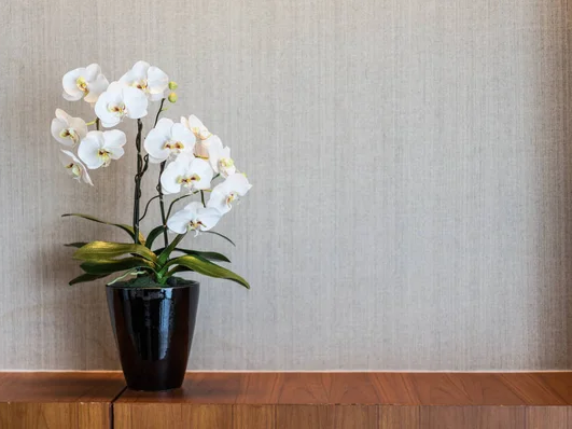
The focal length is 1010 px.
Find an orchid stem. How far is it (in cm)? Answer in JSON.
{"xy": [159, 183], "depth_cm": 172.7}
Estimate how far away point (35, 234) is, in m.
1.931
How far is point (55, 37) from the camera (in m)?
1.929
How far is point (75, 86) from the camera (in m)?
1.742
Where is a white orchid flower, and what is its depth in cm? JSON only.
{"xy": [194, 219], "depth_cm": 170.1}
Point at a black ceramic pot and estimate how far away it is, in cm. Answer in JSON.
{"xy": [153, 331], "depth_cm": 171.5}
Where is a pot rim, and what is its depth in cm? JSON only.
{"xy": [156, 288], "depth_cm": 171.2}
